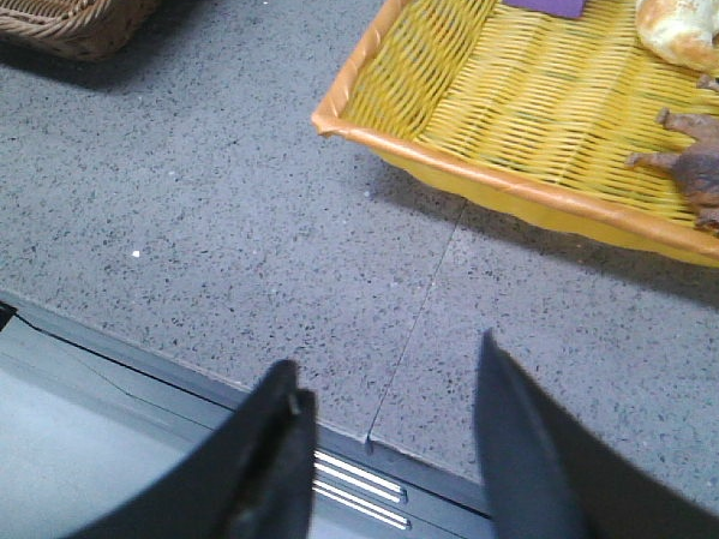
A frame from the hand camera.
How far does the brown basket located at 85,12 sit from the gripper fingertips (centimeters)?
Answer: 37.6 centimeters
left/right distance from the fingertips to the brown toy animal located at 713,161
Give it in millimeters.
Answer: 175 millimeters to the right
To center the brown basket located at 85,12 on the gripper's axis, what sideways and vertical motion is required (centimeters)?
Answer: 19.6 centimeters to the left, then 7.1 centimeters up
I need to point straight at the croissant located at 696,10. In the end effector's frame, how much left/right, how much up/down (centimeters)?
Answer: 19.8 centimeters to the right, then 7.3 centimeters up
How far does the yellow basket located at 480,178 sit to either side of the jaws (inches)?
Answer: 1.7 inches to the right
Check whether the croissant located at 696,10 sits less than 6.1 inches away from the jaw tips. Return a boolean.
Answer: false
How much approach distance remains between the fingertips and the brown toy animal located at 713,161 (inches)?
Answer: 8.6 inches
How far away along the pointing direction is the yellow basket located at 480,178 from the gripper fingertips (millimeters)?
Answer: 181 millimeters
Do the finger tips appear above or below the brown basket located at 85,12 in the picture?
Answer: below
